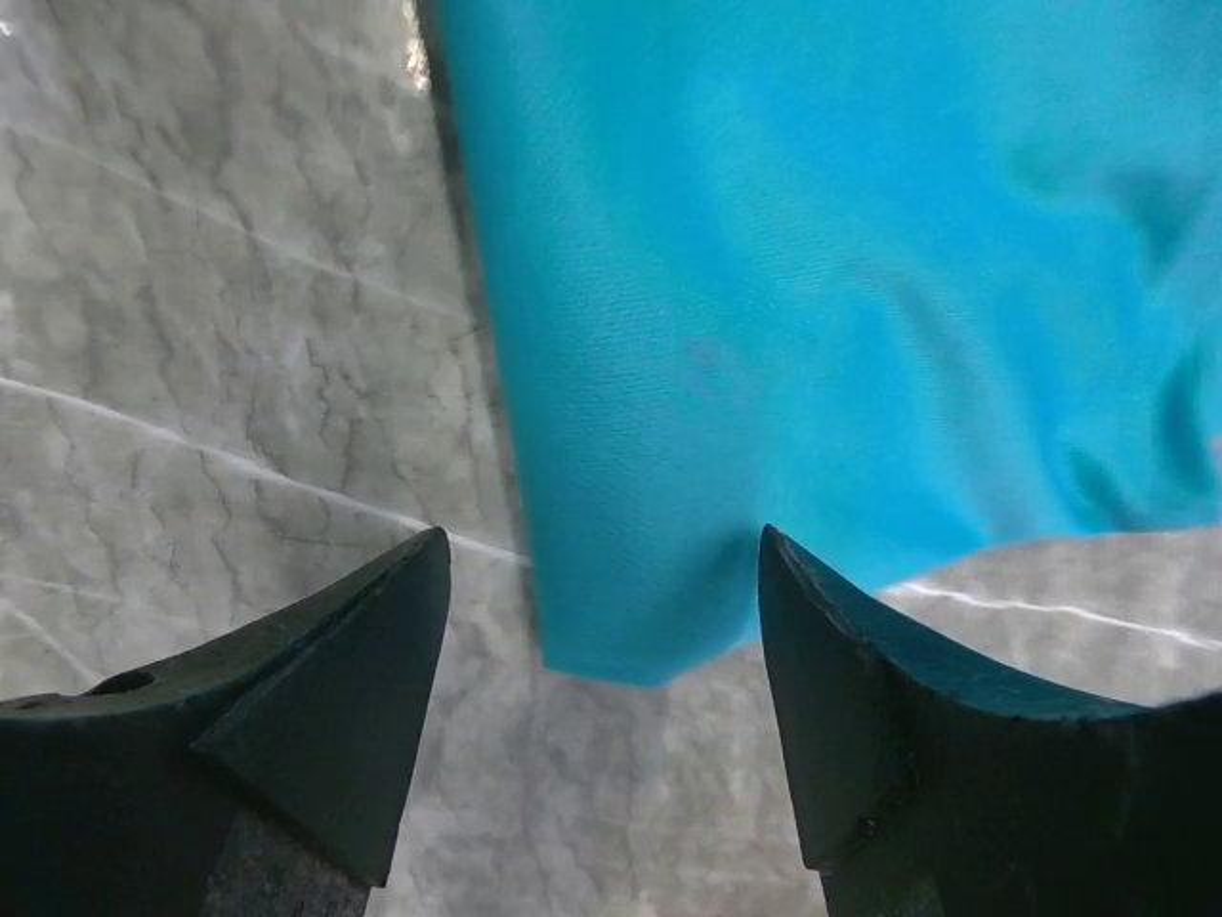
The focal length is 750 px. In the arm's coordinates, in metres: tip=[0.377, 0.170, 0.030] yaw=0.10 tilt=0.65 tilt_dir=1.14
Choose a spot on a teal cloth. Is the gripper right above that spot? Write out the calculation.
Teal cloth: at (854, 276)
Going straight down, the gripper lands at: (583, 526)
Gap right in the image ≈ 0.060 m
Gap up in the image ≈ 0.050 m
Image right, in the arm's axes = (cos(yaw), sin(yaw)) = (cos(0.10), sin(0.10)) = (0.995, 0.100)
Image up, in the arm's axes = (-sin(yaw), cos(yaw)) = (-0.100, 0.995)
Move = gap right × image right + gap up × image up = 0.060 × (0.995, 0.100) + 0.050 × (-0.100, 0.995) = (0.055, 0.056) m
Goal = tip + move = (0.377, 0.170) + (0.055, 0.056) = (0.432, 0.226) m
Distance to move = √(0.055² + 0.056²) = 0.078 m
Lined up (within 0.02 m)? 0.078 ≥ 0.02, so no
